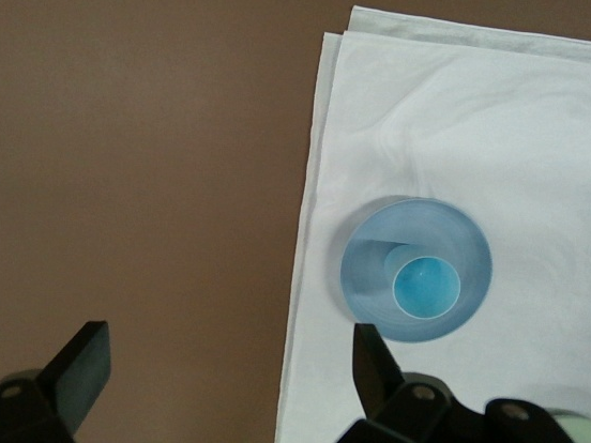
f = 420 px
What's the minimum gripper opening that fits around the blue cup? ~8.3 cm
How far is the blue cup from me, looking through this camera? ~52.1 cm
I'd like the distance from the camera to the blue plate. ~55.5 cm
